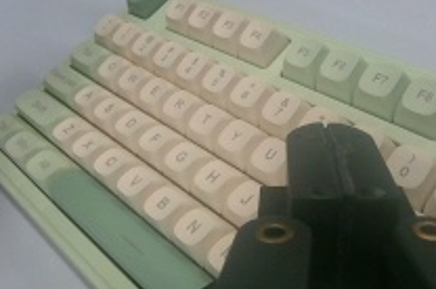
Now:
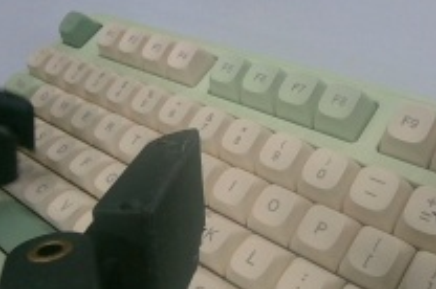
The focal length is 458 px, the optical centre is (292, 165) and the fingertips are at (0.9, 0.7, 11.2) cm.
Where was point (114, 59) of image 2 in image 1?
[181, 33]
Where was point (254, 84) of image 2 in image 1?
[333, 72]
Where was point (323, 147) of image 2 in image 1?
[405, 144]
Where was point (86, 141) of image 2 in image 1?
[154, 116]
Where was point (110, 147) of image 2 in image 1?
[178, 125]
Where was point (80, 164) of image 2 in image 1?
[150, 140]
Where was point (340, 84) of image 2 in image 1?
[425, 78]
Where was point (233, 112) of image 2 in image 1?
[308, 98]
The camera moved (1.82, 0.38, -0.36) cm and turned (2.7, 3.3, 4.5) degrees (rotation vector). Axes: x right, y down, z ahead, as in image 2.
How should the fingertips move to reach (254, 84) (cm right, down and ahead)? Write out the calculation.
Match in image 1: (333, 72)
Lens distortion: small
Without the rotation = (333, 72) rotated by (-2.7, -3.3, -4.5) degrees = (300, 93)
Shift in x = 300 - 254 = 46 px
Pixels from centre = 300 - 292 = 8 px
Depth = (focal length * move right - pixels from centre * move ahead) / shift = (458 * 1.82 - 8 * (-0.36)) / 46 = (833.56 - (-2.88)) / 46 = 836.44 / 46 = 18.2 cm
Right of the camera = (x - centre x) * depth / focal length = (254 - 292) * 18.2 / 458 = -1.5 cm
Down from the camera = (y - centre y) * depth / focal length = (84 - 165) * 18.2 / 458 = -3.2 cm
From the fingertips = (right, down, depth) - fingertips = (-1.5, -3.2, 18.2) - (0.9, 0.7, 11.2) = (-2.4, -3.9, 7.0) cm
Between the fingers? no
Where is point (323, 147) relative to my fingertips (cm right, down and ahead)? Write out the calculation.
Match in image 1: (405, 144)
Lens distortion: small
Without the rotation = (405, 144) rotated by (-2.7, -3.3, -4.5) degrees = (376, 158)
Shift in x = 376 - 323 = 53 px
Pixels from centre = 376 - 292 = 84 px
Depth = (focal length * move right - pixels from centre * move ahead) / shift = (458 * 1.82 - 84 * (-0.36)) / 53 = (833.56 - (-30.24)) / 53 = 863.8 / 53 = 16.3 cm
Right of the camera = (x - centre x) * depth / focal length = (323 - 292) * 16.3 / 458 = 1.1 cm
Down from the camera = (y - centre y) * depth / focal length = (147 - 165) * 16.3 / 458 = -0.6 cm
From the fingertips = (right, down, depth) - fingertips = (1.1, -0.6, 16.3) - (0.9, 0.7, 11.2) = (0.2, -1.3, 5.1) cm
Between the fingers? no
